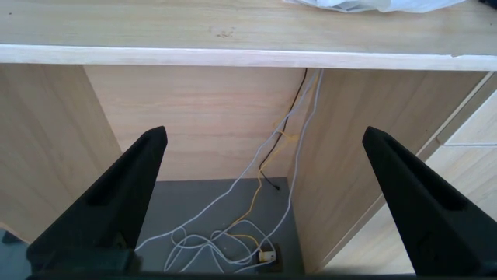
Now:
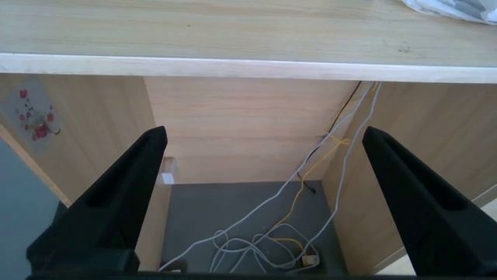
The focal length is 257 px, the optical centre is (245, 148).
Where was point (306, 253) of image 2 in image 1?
[261, 249]
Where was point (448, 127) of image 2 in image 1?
[366, 118]
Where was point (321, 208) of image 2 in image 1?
[283, 204]
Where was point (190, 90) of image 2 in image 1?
[133, 87]
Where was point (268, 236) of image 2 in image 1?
[226, 232]
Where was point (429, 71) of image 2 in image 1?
[239, 55]
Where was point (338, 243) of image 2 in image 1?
[296, 239]
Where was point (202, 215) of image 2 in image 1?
[162, 211]
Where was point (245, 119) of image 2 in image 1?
[194, 115]
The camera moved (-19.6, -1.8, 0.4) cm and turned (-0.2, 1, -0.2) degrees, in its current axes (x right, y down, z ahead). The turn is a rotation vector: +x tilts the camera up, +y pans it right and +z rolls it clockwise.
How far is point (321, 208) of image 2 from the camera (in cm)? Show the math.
Match in image 1: (283, 204)
Lens distortion: small
Corrected for the turn = (283, 204) rotated by (0.2, -1, 0.2) degrees = (278, 203)
Disparity in x = 278 - 321 = -43 px
Pixels from centre = 278 - 245 = 33 px
Depth = (focal length * move right - pixels from centre * move ahead) / disparity = (257 * (-19.6) - 33 * 0.4) / (-43) = (-5037.2 - 13.2) / (-43) = -5050.4 / (-43) = 117.5 cm
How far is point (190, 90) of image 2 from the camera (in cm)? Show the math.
Match in image 1: (133, 87)
Lens distortion: small
Corrected for the turn = (133, 87) rotated by (0.2, -1, 0.2) degrees = (128, 85)
Disparity in x = 128 - 190 = -62 px
Pixels from centre = 128 - 245 = -117 px
Depth = (focal length * move right - pixels from centre * move ahead) / disparity = (257 * (-19.6) - (-117) * 0.4) / (-62) = (-5037.2 - (-46.8)) / (-62) = -4990.4 / (-62) = 80.5 cm
